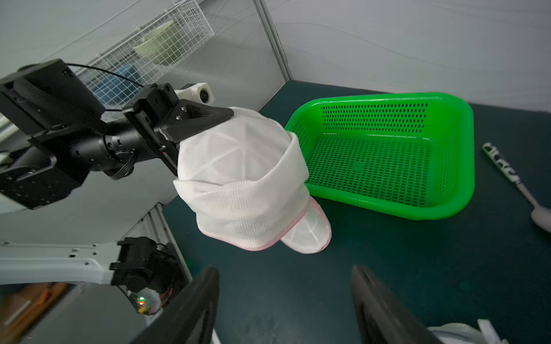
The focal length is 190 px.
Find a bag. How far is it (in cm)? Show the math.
Location: (238, 184)
Endpoints: (192, 210), (307, 167)
Span in pixels = sqrt((307 - 192)**2 + (210 - 167)**2) = 123 px
Physical span ~ 13.6 cm
Distance from the camera = focal length * physical span / span in pixels = 190 * 13.6 / 123 = 21.0 cm
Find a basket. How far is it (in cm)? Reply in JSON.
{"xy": [465, 149], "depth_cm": 31.4}
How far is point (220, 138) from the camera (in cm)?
20.6
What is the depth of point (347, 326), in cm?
31.6
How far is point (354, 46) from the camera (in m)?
0.594
